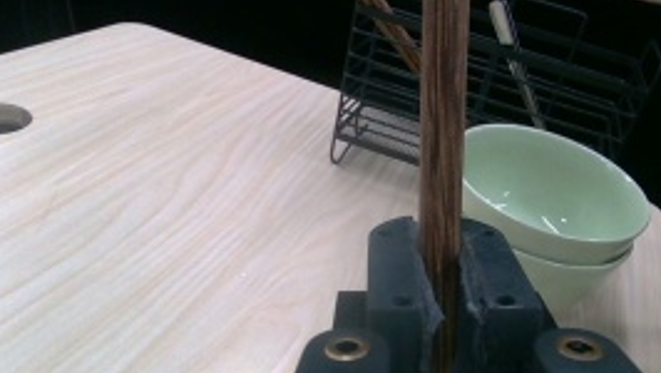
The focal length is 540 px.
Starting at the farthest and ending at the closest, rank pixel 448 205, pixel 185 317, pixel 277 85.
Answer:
pixel 277 85 > pixel 185 317 > pixel 448 205

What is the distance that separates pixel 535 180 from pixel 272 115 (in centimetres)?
24.7

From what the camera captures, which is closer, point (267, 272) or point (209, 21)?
point (267, 272)

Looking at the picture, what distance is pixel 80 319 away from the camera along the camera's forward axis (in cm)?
27.7

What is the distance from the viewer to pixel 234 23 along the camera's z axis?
1.335 m

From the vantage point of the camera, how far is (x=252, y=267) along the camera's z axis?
12.95 inches

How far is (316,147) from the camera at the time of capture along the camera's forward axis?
1.533ft

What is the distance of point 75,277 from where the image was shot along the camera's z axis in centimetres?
30.0

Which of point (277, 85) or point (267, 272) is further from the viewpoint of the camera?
point (277, 85)

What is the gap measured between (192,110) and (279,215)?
159 mm

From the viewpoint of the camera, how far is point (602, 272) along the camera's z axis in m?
0.280

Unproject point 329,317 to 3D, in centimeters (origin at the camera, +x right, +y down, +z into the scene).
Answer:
(0.0, 7.5, 30.4)

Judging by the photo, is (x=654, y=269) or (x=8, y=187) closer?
(x=8, y=187)

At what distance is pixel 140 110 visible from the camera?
0.468 meters

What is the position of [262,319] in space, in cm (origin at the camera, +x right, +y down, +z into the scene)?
(-3.7, 7.3, 29.4)

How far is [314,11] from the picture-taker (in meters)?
1.231

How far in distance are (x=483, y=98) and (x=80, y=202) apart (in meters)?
0.285

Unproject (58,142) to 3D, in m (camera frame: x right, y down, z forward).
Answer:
(-0.193, -0.030, 0.407)

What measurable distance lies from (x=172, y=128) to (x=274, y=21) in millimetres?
889

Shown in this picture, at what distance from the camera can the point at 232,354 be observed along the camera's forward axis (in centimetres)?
27.2

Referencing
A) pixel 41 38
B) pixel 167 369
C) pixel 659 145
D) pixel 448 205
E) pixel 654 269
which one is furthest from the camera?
pixel 41 38

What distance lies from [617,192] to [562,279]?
0.283ft

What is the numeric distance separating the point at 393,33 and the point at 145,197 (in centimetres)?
20.3
